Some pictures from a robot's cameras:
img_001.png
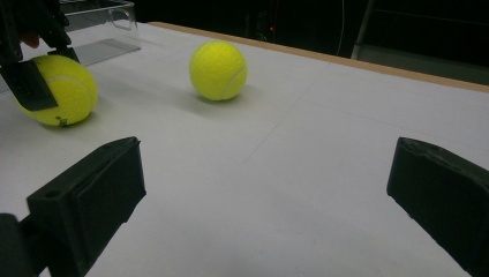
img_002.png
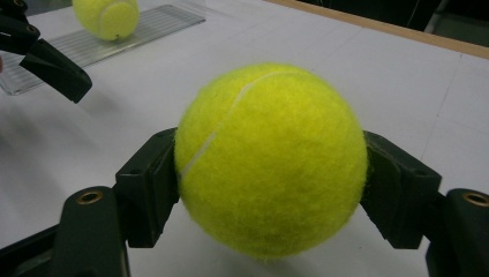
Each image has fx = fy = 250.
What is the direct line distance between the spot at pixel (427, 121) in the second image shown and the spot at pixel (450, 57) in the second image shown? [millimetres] 143 millimeters.
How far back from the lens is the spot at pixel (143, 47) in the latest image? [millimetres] 294 millimeters.
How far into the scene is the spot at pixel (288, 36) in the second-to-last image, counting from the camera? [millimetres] 1761 millimeters.
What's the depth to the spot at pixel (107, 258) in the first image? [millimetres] 145 millimeters.
